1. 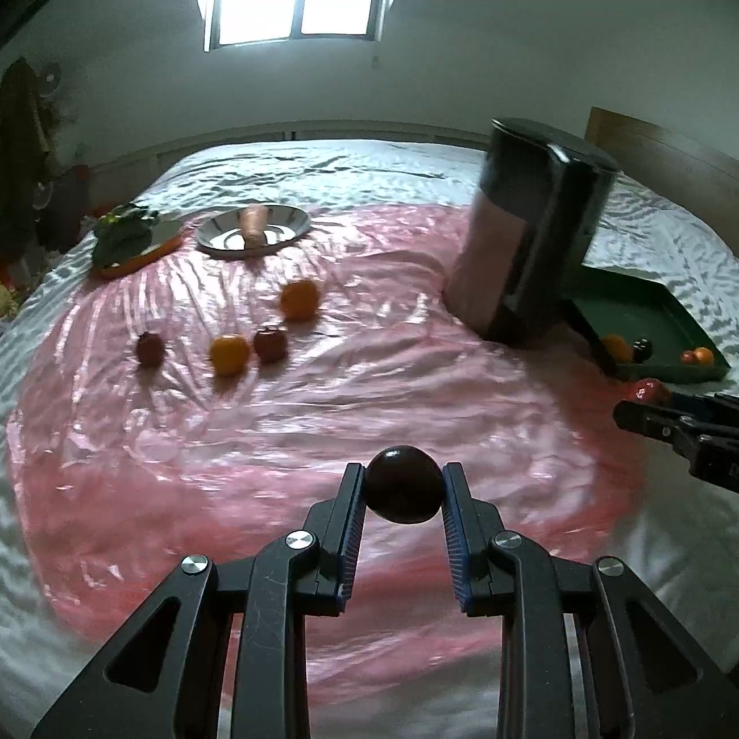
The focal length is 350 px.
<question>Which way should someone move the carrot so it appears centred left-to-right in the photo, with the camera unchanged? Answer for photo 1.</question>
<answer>Right</answer>
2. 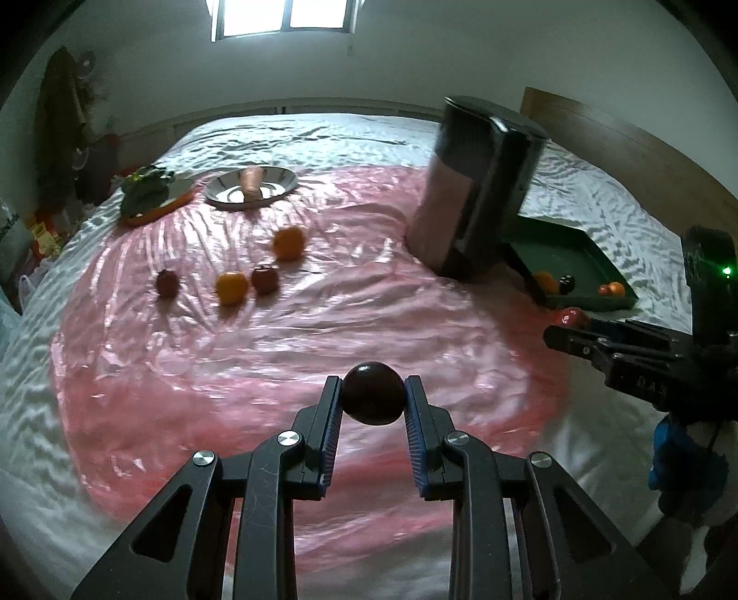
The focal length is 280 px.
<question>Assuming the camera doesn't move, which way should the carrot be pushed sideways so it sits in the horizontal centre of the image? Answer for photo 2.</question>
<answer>Right</answer>
